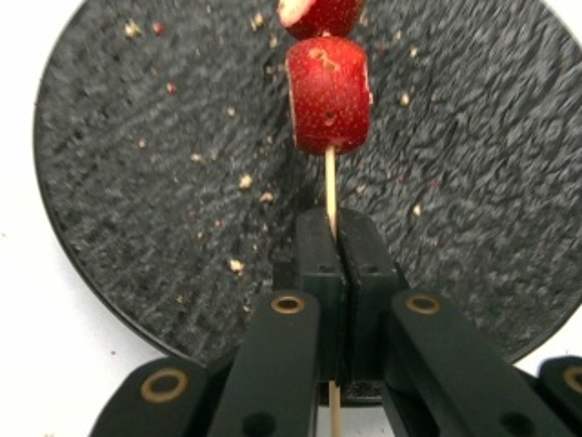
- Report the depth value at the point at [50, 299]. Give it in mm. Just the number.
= 131
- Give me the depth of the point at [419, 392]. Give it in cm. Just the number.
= 6.1
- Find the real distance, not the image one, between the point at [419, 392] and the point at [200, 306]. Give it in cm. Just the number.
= 7.1
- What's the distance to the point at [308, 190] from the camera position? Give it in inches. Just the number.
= 5.6
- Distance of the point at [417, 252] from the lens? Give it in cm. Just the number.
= 13.3
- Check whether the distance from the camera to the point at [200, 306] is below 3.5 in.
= no
